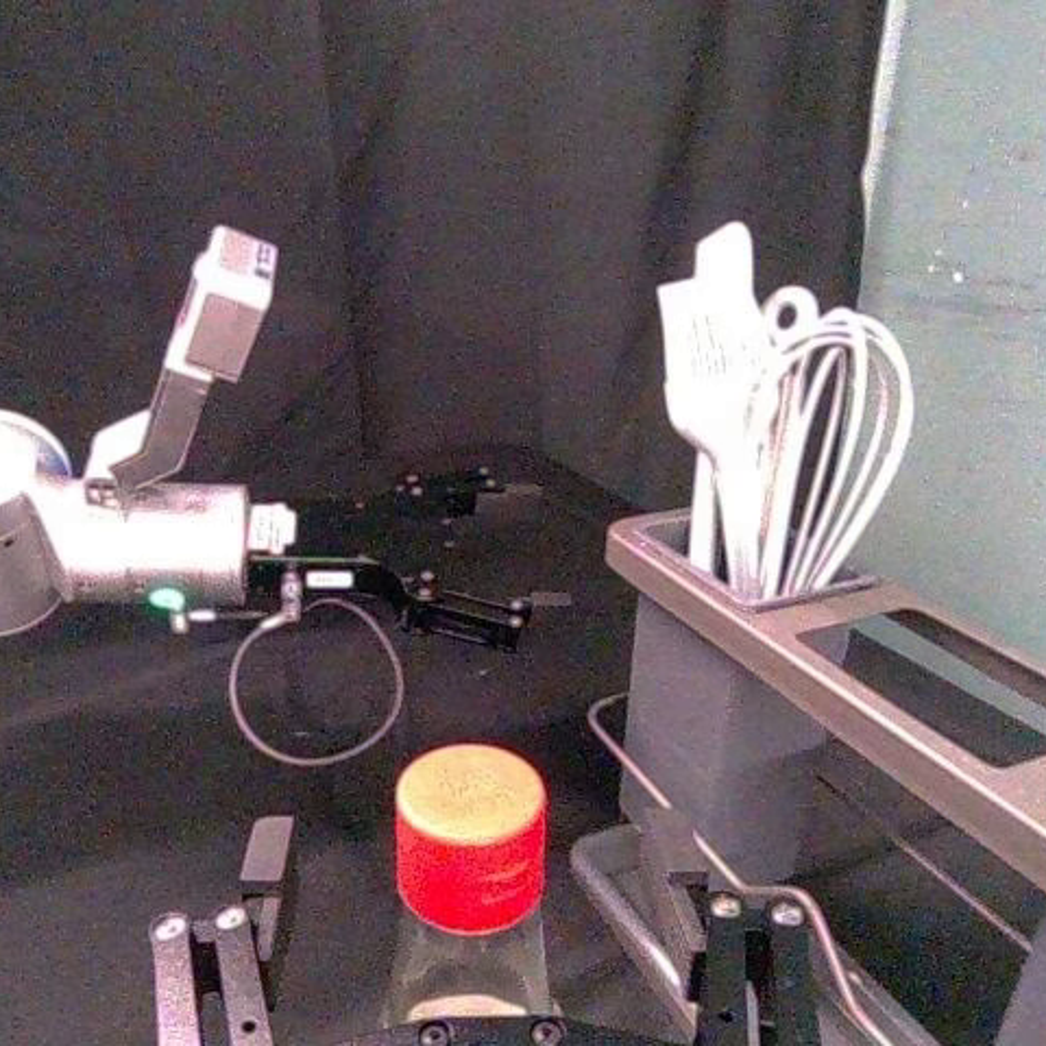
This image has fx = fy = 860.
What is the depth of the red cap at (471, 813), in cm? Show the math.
Real span: about 3.5 cm
Edges: (471, 746), (471, 933)
Span in pixels = 933 - 746 = 187 px
Depth = focal length * real span / span in pixels = 860 * 3.5 / 187 = 16.1 cm
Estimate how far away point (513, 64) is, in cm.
74.6
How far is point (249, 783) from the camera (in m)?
0.42
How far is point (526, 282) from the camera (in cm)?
83.5
